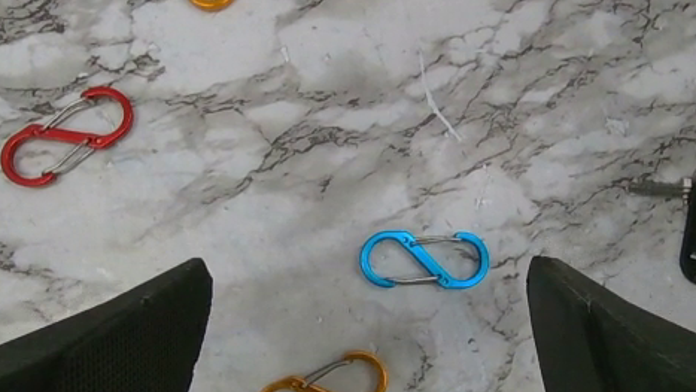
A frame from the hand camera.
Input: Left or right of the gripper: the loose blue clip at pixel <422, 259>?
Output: Right
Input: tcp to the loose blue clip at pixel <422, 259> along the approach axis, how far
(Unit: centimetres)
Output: About 4.8cm
